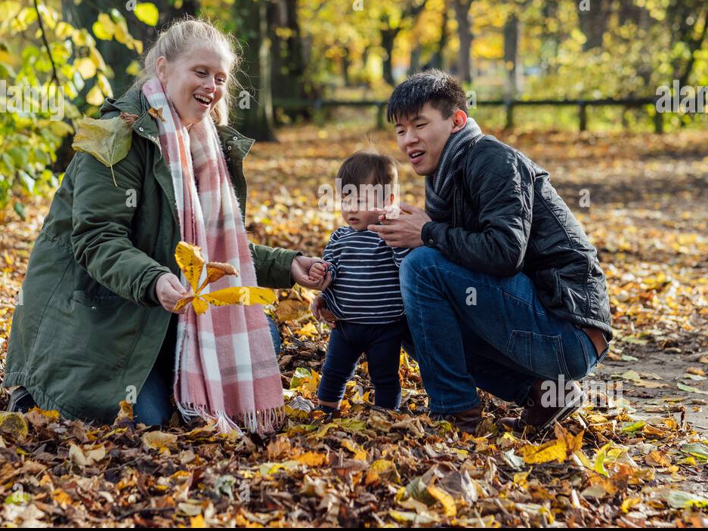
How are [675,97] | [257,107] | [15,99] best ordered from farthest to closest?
[675,97]
[257,107]
[15,99]

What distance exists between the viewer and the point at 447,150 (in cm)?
371

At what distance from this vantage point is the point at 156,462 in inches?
130

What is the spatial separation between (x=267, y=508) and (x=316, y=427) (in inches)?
33.6

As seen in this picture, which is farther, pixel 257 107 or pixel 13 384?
pixel 257 107

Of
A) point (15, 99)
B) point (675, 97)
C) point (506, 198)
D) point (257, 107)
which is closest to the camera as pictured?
point (506, 198)

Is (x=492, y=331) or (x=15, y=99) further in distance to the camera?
(x=15, y=99)

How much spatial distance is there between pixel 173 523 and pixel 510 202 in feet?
5.10

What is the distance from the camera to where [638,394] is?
15.3ft

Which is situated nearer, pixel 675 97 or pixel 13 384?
pixel 13 384

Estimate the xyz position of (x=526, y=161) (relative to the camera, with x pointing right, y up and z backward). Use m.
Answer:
(0.63, 0.38, -3.68)

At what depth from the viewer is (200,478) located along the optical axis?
3186mm

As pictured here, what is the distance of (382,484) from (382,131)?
16594 mm

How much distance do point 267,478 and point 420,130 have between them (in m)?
1.37

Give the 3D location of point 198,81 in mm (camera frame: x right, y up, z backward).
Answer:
(-568, 670, -3683)

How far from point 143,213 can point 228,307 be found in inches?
18.1

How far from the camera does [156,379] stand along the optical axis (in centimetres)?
369

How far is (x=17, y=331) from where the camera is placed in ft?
12.3

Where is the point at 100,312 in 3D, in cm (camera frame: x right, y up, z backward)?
(-89, -16, -356)

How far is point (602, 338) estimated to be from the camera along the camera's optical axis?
3760mm

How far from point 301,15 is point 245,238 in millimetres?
19857

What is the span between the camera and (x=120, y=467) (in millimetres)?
3281

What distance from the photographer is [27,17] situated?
608 cm
